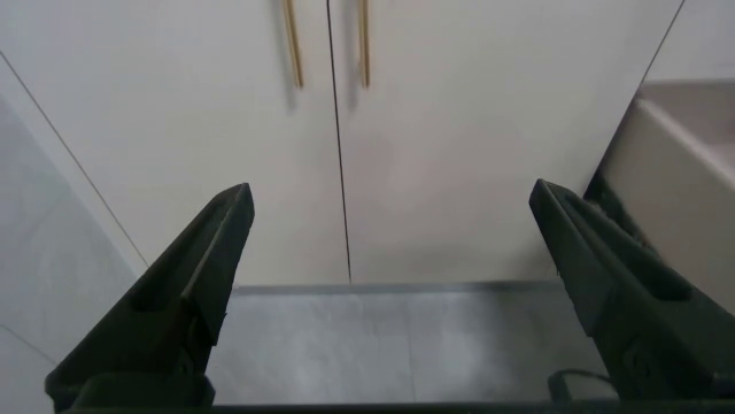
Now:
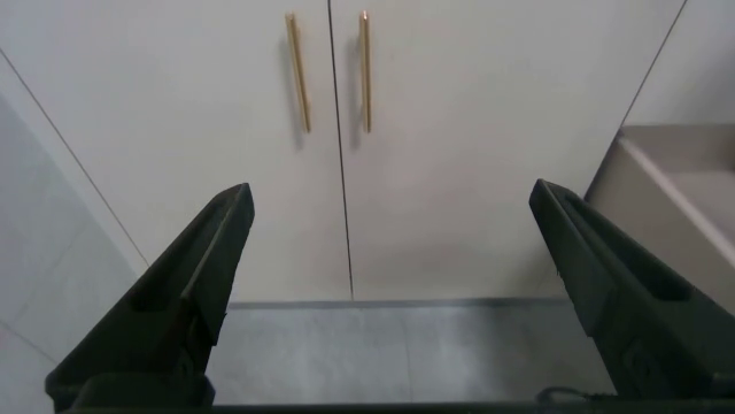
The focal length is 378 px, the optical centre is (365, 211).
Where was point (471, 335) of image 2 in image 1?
[476, 321]
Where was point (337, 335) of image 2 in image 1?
[335, 322]
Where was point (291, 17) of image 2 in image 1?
out of view
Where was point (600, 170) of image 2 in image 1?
[615, 139]
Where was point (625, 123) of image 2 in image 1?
[644, 83]
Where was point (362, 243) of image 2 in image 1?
[361, 220]
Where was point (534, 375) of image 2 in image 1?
[543, 362]
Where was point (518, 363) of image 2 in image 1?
[526, 351]
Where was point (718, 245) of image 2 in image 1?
out of view
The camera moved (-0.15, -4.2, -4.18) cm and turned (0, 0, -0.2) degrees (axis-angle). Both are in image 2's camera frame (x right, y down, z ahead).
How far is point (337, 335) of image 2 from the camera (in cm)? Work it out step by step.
Same point in image 1: (335, 322)
Lens distortion: small
Without the rotation = (335, 322) rotated by (0, 0, 0.2) degrees = (335, 322)
Shift in y = 322 − 335 = -13 px
Pixels from centre = 322 − 211 = 111 px
Depth = (focal length × move down − pixels from centre × move ahead) / shift = (378 × (-4.2) − 111 × (-4.18)) / (-13) = (-1587.6 − (-463.98)) / (-13) = -1123.62 / (-13) = 86.4 cm
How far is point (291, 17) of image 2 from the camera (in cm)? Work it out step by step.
Same point in image 1: out of view, so can't triangulate
Estimated depth ≈ 40.1 cm
